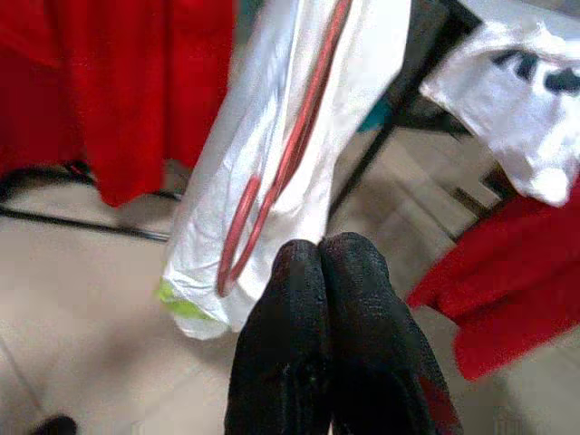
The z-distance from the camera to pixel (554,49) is 17.3 inches.
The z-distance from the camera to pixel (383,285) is 2.9 inches.
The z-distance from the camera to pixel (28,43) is 18.8 inches.
